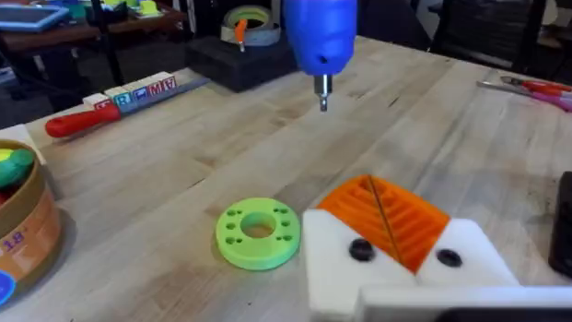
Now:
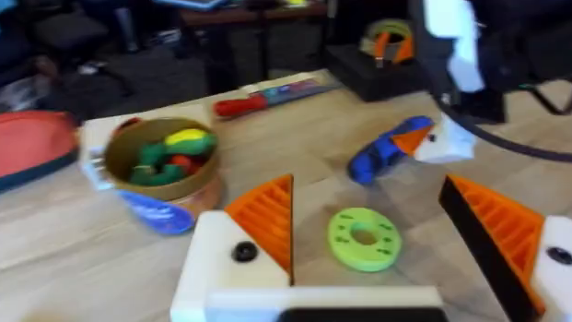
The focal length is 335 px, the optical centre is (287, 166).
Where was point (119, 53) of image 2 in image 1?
out of view
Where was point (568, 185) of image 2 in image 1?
[435, 130]
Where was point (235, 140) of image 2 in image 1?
[82, 162]
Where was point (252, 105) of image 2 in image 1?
[100, 117]
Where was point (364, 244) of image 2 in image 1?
[260, 237]
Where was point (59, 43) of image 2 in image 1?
out of view
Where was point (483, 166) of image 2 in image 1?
[361, 130]
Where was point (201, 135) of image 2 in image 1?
[6, 154]
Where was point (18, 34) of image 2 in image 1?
out of view
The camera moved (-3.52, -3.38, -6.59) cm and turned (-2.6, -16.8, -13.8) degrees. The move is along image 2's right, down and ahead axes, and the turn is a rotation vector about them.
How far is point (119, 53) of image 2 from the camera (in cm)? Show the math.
In image 1: out of view, so can't triangulate
Depth by eye ≈ 295.7 cm
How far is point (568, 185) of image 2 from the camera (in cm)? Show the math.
In image 1: (435, 130)
Lens distortion: small
Without the rotation = (435, 130) rotated by (2.6, 16.8, 13.8) degrees = (582, 163)
Parallax in y = 163 − 185 = -22 px
Pixels from centre = 163 − 166 = -3 px
Depth = (focal length × move down − pixels from centre × move ahead) ÷ parallax = (335 × (-3.38) − (-3) × (-6.59)) ÷ (-22) = (-1132.3 − 19.77) ÷ (-22) = -1152.07 ÷ (-22) = 52.4 cm
